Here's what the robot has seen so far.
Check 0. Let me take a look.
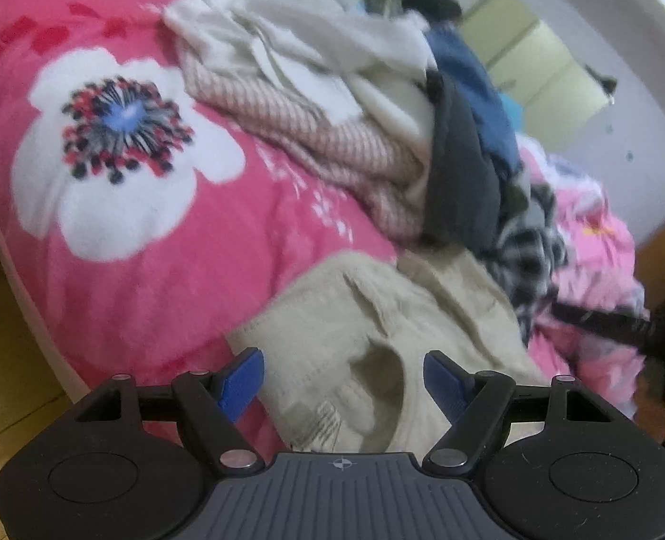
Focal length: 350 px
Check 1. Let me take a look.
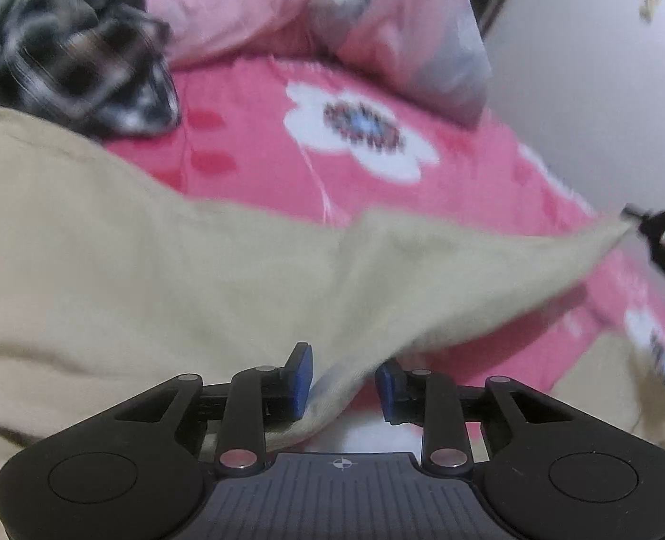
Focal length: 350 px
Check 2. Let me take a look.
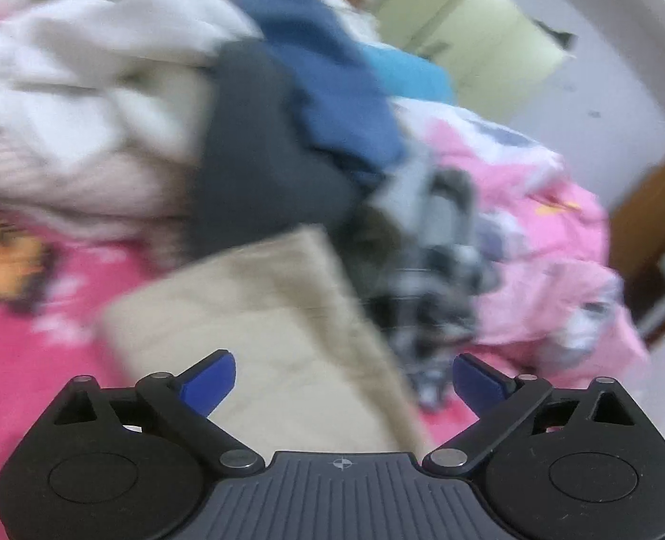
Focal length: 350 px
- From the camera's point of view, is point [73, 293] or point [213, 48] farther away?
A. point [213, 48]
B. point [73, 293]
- A. point [213, 48]
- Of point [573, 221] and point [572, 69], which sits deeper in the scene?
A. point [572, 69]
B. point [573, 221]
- A. point [572, 69]
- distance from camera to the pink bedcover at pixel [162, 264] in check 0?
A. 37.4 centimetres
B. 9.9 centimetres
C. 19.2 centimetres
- C. 19.2 centimetres
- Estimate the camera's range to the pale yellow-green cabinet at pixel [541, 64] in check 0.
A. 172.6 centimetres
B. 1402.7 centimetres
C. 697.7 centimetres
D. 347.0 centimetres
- A. 172.6 centimetres
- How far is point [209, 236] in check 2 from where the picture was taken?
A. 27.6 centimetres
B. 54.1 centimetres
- A. 27.6 centimetres
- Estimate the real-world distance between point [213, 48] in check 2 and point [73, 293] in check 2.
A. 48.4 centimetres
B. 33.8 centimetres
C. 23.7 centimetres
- C. 23.7 centimetres
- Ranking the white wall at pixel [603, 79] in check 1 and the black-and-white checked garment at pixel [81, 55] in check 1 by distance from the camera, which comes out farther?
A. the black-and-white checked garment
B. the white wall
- B. the white wall
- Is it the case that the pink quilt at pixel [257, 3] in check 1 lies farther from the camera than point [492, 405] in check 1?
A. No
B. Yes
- B. Yes
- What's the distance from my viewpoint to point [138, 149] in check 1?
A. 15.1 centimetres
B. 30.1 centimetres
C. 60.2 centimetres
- B. 30.1 centimetres
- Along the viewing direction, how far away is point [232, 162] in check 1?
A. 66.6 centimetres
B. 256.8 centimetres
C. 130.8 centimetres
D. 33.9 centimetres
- D. 33.9 centimetres
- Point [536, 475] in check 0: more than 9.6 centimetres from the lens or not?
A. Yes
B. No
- B. No
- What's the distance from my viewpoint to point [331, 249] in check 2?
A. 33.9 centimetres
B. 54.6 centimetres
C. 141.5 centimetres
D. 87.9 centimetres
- A. 33.9 centimetres
